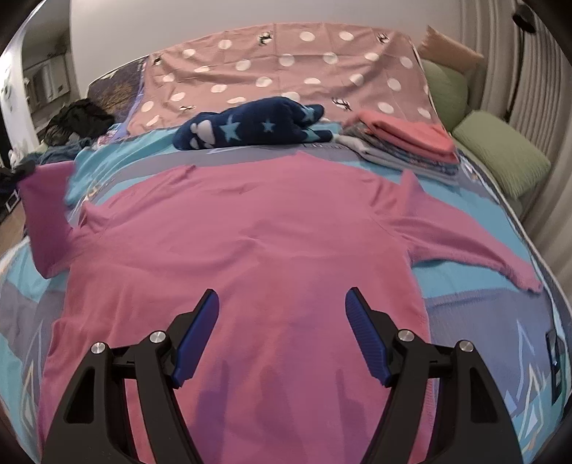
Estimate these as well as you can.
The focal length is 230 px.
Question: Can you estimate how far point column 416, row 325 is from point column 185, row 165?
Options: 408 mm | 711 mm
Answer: 408 mm

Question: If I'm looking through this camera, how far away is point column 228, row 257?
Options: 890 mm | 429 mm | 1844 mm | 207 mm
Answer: 207 mm

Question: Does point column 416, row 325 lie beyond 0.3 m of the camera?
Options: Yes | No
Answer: No

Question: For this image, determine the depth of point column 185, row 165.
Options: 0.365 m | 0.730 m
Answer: 0.365 m

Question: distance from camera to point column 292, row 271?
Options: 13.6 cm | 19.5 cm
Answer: 19.5 cm

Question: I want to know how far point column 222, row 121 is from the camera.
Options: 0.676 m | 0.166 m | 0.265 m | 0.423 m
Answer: 0.423 m

